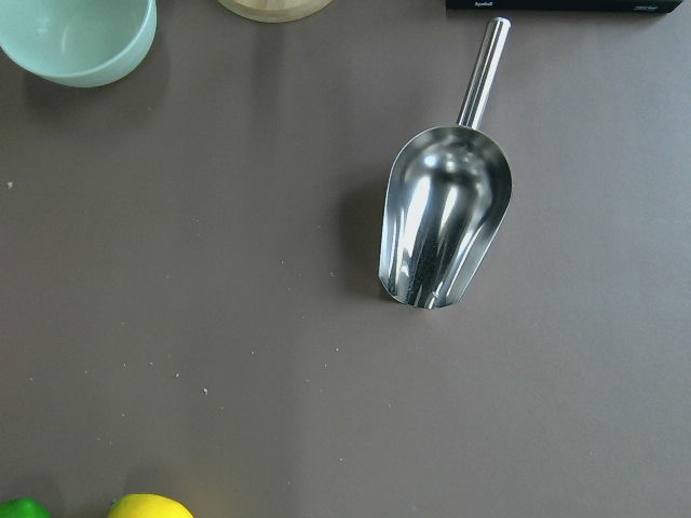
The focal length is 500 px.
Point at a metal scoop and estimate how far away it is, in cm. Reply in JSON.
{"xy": [449, 180], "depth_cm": 41.3}
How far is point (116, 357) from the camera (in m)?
0.42
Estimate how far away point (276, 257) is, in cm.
42.8
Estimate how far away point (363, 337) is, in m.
0.41
